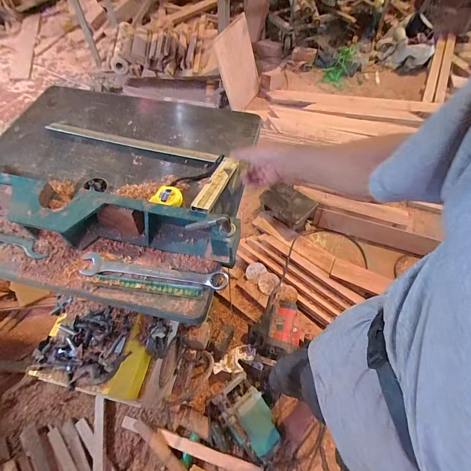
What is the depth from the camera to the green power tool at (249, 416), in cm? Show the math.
Edges: (225, 387), (275, 451)
Real size parallel to the image plane: about 30.2 cm
Size in pixels = sqrt((275 - 225)^2 + (451 - 387)^2) = 81 px
Focal length: about 290 px
Distance = focal length * real size / size in pixels = 290 * 30.2 / 81 = 108.1 cm
